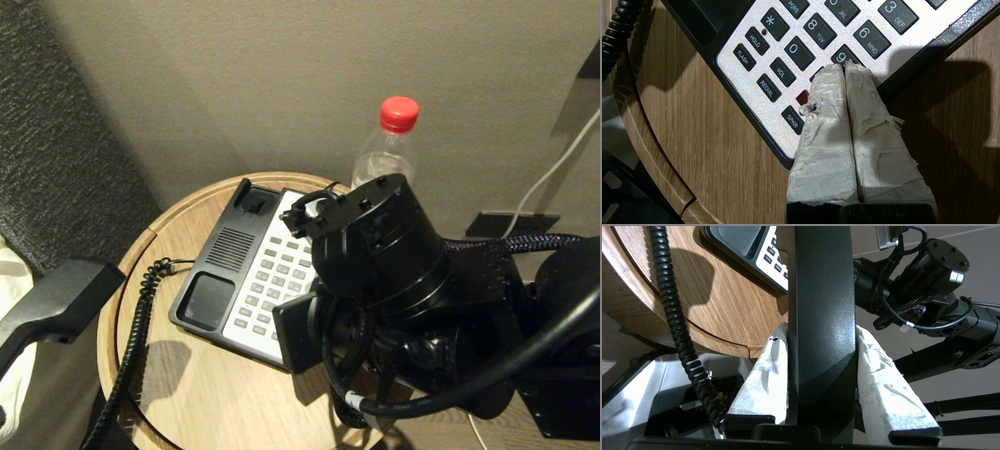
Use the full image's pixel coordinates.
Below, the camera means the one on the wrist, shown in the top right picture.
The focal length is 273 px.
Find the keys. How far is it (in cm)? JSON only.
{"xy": [819, 30], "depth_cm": 12.4}
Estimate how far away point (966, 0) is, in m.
0.099
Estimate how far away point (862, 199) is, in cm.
6.9
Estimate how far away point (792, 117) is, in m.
0.140
